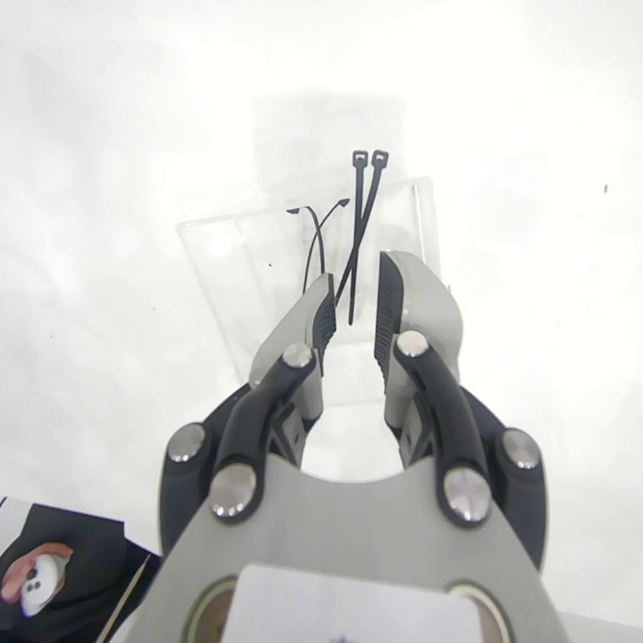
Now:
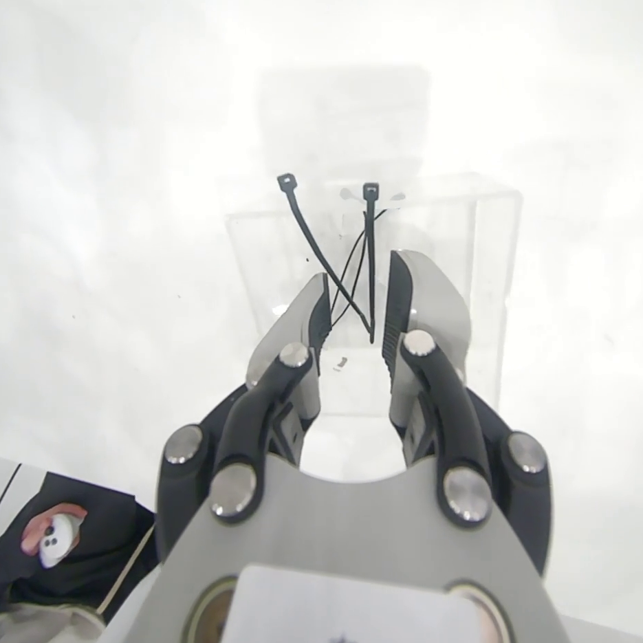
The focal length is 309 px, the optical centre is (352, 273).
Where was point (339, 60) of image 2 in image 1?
[291, 85]
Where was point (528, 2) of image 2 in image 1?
[448, 32]
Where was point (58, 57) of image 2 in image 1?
[34, 91]
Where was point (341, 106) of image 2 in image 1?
[296, 124]
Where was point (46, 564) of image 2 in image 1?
[28, 612]
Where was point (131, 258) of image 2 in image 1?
[107, 275]
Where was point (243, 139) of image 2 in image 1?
[209, 158]
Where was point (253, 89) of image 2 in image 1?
[216, 112]
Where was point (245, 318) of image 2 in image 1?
[221, 327]
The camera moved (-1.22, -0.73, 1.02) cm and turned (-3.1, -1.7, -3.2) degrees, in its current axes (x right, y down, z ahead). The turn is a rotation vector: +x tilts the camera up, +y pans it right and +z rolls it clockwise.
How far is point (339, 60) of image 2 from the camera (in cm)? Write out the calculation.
Same point in image 1: (291, 85)
Lens distortion: small
Corrected for the turn = (291, 85) rotated by (3.1, 1.7, 3.2) degrees = (310, 59)
Disparity in x = 310 − 339 = -29 px
Pixels from centre = 310 − 352 = -42 px
Depth = (focal length × move right − pixels from centre × move ahead) ÷ disparity = (309 × (-1.22) − (-42) × 1.02) ÷ (-29) = (-376.98 − (-42.84)) ÷ (-29) = -334.14 ÷ (-29) = 11.5 cm
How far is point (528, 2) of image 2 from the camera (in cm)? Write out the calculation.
Same point in image 1: (448, 32)
Lens distortion: small
Corrected for the turn = (448, 32) rotated by (3.1, 1.7, 3.2) degrees = (477, 8)
Disparity in x = 477 − 528 = -51 px
Pixels from centre = 477 − 352 = 125 px
Depth = (focal length × move right − pixels from centre × move ahead) ÷ disparity = (309 × (-1.22) − 125 × 1.02) ÷ (-51) = (-376.98 − 127.5) ÷ (-51) = -504.48 ÷ (-51) = 9.9 cm
